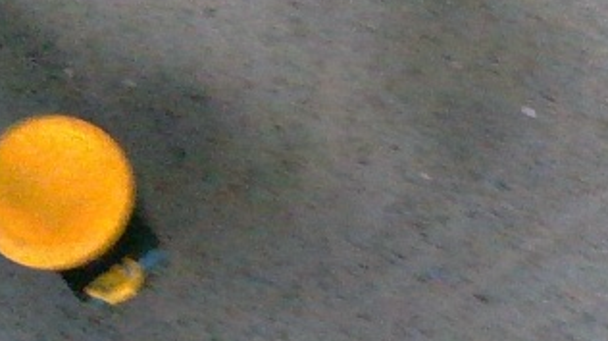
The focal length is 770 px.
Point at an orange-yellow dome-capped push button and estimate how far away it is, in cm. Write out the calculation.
Pixel: (54, 178)
Opposite edges: (52, 116), (52, 268)
Apparent size = 268 - 116 = 152 px
Actual size ~ 3.6 cm
Distance from the camera = focal length * actual size / apparent size = 770 * 3.6 / 152 = 18.2 cm
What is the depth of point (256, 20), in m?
0.269
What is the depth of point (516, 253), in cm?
25.3
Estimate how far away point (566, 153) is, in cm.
26.2
